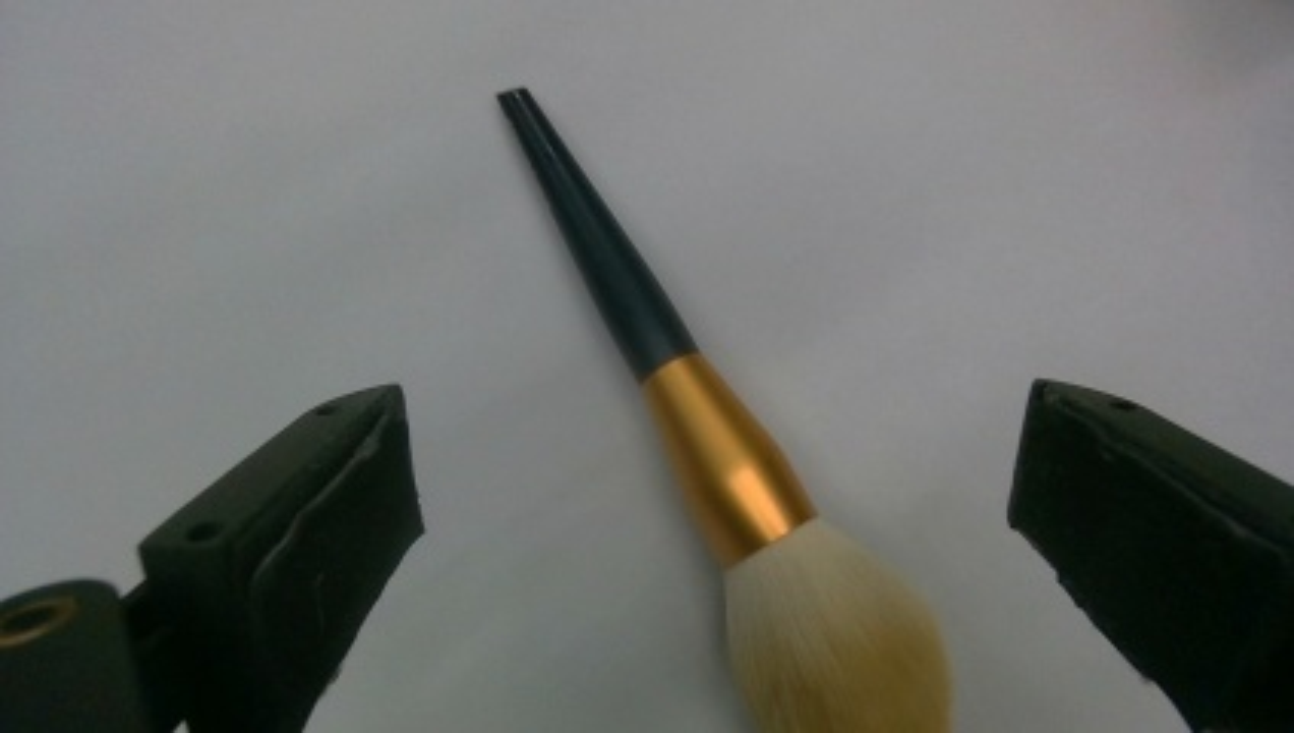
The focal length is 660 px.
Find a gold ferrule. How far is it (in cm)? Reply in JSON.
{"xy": [743, 493], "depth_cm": 14.0}
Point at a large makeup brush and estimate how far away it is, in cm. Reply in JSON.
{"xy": [834, 633], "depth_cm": 12.1}
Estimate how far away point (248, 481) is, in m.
0.07
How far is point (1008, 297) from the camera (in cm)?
17.7
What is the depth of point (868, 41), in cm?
19.7
